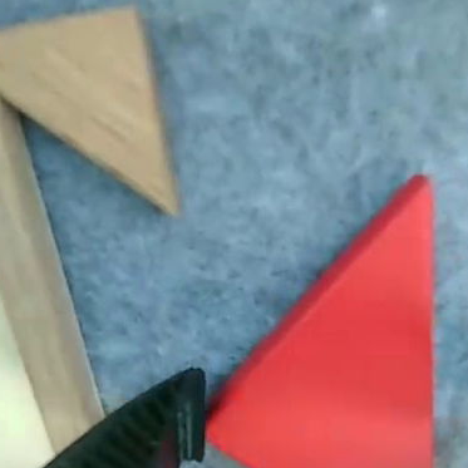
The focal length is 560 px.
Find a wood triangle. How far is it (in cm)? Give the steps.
Location: (82, 84)
Edge pixels: (50, 132), (136, 10)
Apparent size = √((136 - 50)² + (132 - 10)²) = 149 px
Actual size ≈ 2.4 cm
Distance = focal length × actual size / apparent size = 560 × 2.4 / 149 = 9.0 cm
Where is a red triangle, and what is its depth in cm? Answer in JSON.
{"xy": [351, 380], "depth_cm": 11.2}
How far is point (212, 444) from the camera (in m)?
0.128
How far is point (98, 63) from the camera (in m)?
0.090
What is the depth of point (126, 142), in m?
0.094
